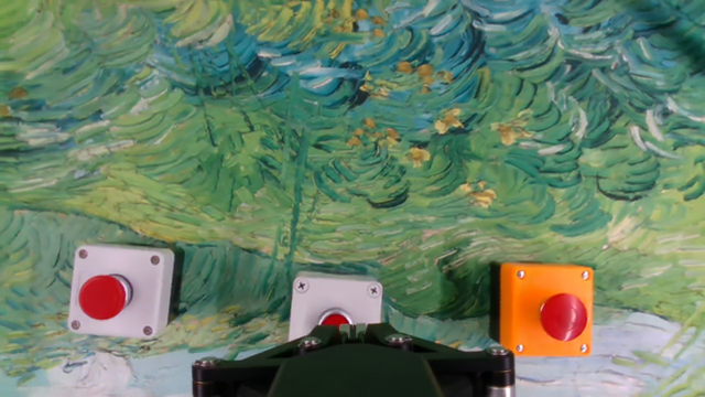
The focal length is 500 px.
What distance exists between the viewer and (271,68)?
0.488 meters

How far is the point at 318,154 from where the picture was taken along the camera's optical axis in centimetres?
49.0

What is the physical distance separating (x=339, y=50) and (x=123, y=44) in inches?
8.14

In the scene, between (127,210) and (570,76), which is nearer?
(127,210)

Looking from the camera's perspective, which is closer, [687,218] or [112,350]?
[112,350]

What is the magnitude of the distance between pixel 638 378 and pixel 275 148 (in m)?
0.435

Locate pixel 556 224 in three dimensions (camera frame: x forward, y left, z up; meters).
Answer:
(0.506, -0.203, -0.019)

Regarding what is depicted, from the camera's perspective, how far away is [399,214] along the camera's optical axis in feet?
1.624

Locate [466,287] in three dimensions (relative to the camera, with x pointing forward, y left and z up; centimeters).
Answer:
(49.9, -11.0, -8.2)

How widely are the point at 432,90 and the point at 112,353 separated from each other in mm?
399

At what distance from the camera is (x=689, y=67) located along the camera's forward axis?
51.7 centimetres

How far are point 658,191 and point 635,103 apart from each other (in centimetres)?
9.4

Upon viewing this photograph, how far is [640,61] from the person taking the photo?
1.693 ft

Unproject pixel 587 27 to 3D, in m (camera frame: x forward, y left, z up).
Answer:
(0.513, -0.237, 0.183)

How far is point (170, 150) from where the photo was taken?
0.480 meters

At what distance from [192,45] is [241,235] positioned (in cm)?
19.0

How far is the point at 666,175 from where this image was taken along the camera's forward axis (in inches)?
20.29

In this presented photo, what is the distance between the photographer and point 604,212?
1.672ft

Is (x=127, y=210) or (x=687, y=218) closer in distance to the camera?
(x=127, y=210)

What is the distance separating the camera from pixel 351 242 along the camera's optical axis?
0.491 meters

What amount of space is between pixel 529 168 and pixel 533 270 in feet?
0.383
